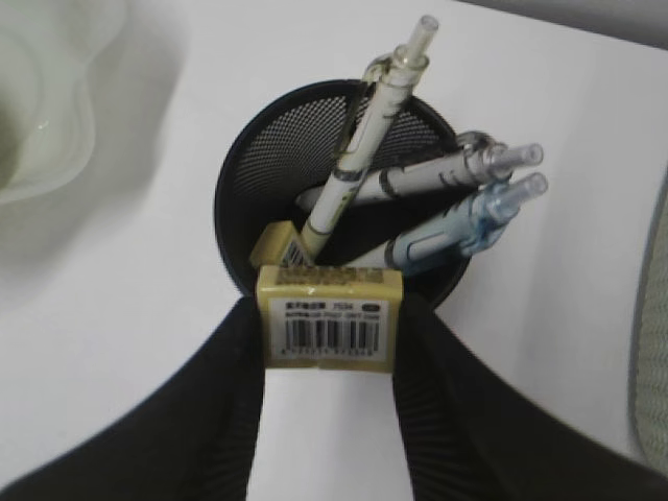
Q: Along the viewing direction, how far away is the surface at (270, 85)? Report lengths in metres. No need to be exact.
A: 0.28 m from the camera.
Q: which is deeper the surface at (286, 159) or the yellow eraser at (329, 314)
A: The surface at (286, 159), it's more distant.
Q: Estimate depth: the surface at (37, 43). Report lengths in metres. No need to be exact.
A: Somewhere near 0.29 m.
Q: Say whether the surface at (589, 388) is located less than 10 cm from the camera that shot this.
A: no
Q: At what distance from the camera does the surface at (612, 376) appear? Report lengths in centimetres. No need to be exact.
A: 23 cm from the camera.
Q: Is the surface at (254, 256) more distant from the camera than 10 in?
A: no
